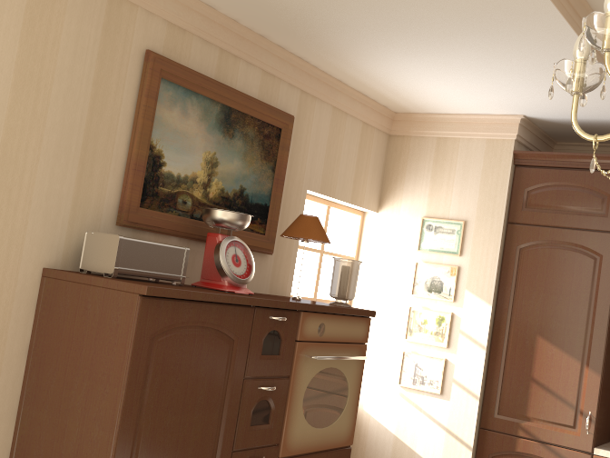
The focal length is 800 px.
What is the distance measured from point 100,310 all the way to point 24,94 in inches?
30.0

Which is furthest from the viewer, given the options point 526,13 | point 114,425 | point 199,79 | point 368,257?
point 368,257

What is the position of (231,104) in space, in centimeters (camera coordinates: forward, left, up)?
(354, 32, 54)

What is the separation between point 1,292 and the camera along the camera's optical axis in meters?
2.73

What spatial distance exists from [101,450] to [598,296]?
2600 mm

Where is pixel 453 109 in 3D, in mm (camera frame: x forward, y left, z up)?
(4431, -824, 663)

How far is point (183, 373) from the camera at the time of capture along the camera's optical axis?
109 inches

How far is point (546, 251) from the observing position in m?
4.20

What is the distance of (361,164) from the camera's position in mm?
4556

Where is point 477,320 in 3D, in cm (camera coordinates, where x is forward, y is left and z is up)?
(433, -93, -50)

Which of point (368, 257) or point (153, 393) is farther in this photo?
point (368, 257)

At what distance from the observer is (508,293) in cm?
428

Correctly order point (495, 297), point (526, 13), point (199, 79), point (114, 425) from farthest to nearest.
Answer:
point (495, 297), point (199, 79), point (526, 13), point (114, 425)

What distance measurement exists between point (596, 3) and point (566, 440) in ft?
7.26

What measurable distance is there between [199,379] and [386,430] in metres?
1.98

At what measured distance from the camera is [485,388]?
14.1 ft

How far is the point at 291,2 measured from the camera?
3142 millimetres

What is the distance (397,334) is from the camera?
4578mm

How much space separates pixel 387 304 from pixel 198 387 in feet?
6.52

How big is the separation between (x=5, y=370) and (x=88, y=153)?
81 cm

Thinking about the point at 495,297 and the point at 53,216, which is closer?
the point at 53,216

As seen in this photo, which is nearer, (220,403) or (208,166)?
(220,403)

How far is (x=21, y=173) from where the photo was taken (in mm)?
2748
